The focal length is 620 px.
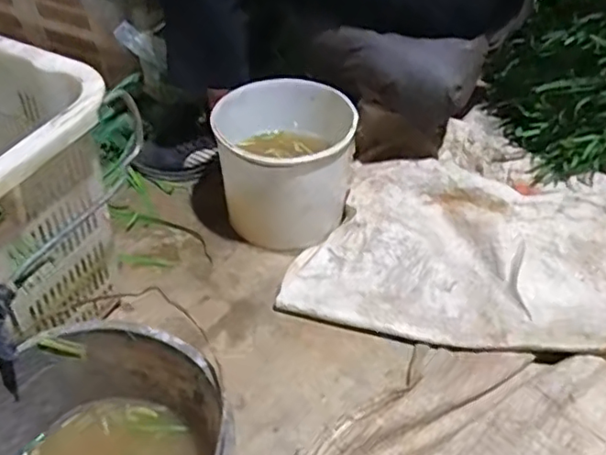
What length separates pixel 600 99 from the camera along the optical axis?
1050mm

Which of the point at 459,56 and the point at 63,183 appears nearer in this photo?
the point at 63,183

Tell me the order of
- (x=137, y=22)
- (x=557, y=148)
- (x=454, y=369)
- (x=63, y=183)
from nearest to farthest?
(x=63, y=183) → (x=454, y=369) → (x=557, y=148) → (x=137, y=22)

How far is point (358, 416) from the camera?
740 millimetres

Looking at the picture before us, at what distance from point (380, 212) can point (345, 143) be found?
5.97 inches

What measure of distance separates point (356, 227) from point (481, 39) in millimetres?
380

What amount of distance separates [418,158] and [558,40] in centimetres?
31.9

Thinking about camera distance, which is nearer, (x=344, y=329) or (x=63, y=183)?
(x=63, y=183)

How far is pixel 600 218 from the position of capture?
1.040 meters

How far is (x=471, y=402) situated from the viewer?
82.7cm

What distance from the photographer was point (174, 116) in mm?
1203

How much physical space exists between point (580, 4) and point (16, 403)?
1045 millimetres

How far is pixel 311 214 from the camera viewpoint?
0.990 meters

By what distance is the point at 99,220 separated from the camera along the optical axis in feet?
2.570

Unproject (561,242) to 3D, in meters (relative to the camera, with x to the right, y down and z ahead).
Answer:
(0.413, 0.024, 0.984)

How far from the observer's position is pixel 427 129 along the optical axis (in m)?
1.062

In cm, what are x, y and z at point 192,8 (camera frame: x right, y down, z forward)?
(-18.1, -35.6, 100.3)

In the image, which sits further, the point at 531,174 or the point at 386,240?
the point at 531,174

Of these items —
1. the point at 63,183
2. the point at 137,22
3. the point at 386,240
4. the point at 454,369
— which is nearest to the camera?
the point at 63,183

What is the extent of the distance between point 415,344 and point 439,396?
102mm

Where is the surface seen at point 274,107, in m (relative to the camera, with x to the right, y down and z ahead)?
(-0.050, -0.211, 1.085)

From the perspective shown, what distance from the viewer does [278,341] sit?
898 millimetres

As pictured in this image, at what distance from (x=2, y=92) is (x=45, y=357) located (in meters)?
0.387
